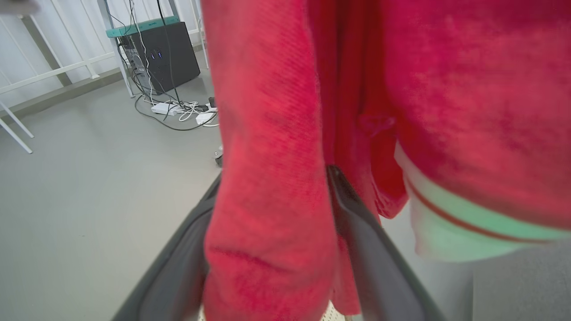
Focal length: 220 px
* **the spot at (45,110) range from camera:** 1811 millimetres
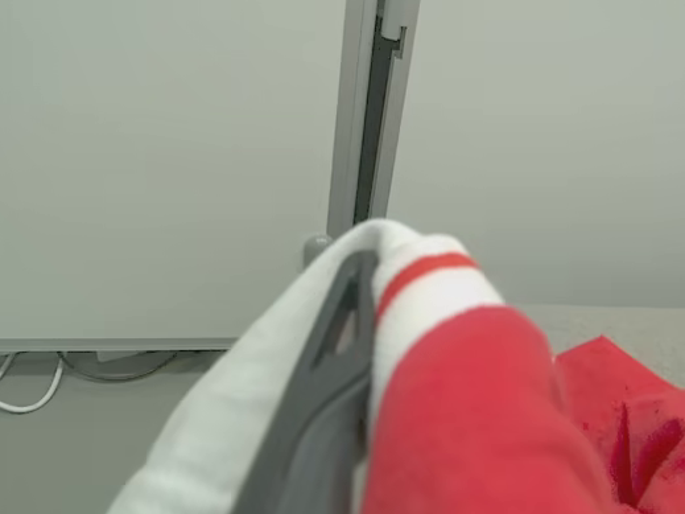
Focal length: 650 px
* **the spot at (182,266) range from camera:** 803 millimetres
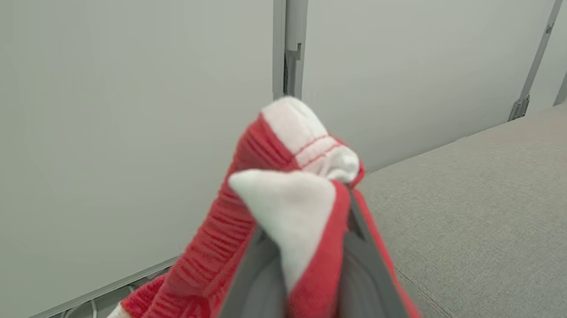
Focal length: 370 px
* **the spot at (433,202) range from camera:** 524 millimetres
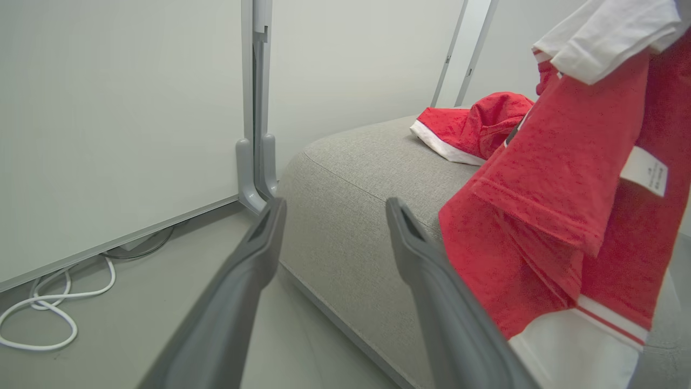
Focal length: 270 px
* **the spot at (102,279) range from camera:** 541 millimetres
